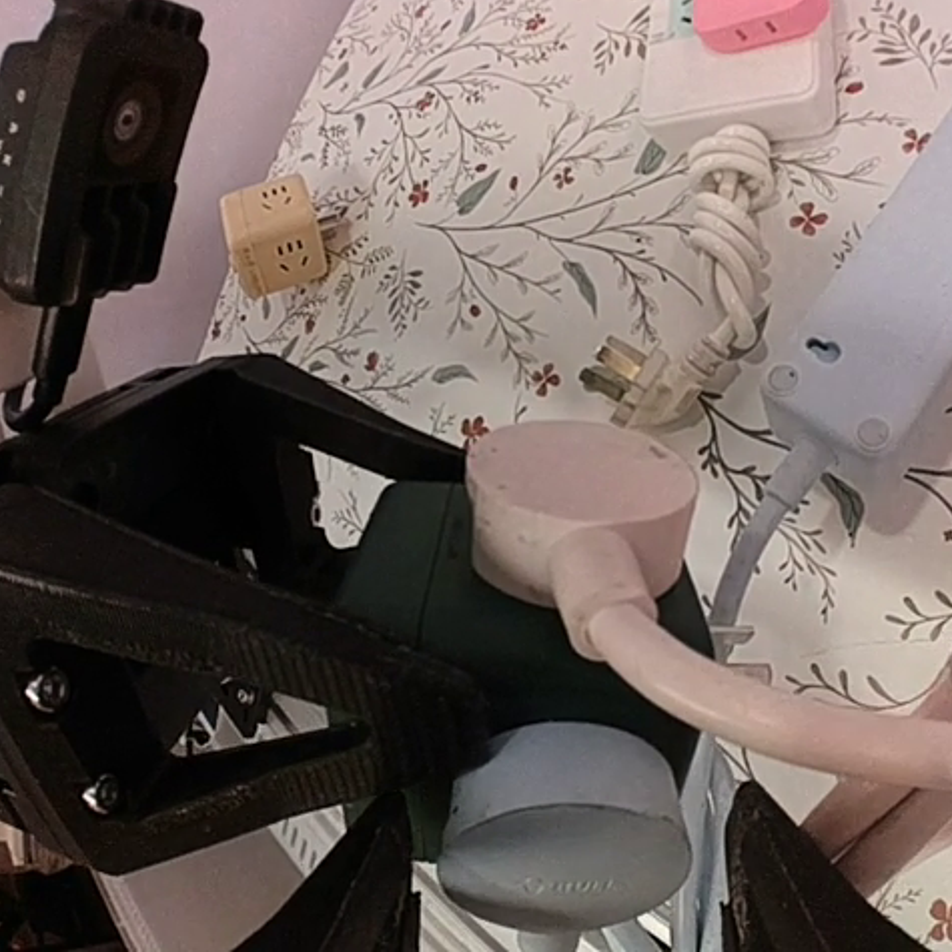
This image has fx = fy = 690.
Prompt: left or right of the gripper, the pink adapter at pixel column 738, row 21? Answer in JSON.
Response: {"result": "right"}

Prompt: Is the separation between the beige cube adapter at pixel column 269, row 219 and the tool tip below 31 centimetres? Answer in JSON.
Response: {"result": false}

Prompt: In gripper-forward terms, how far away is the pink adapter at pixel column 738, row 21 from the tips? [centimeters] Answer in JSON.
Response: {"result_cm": 20.1}

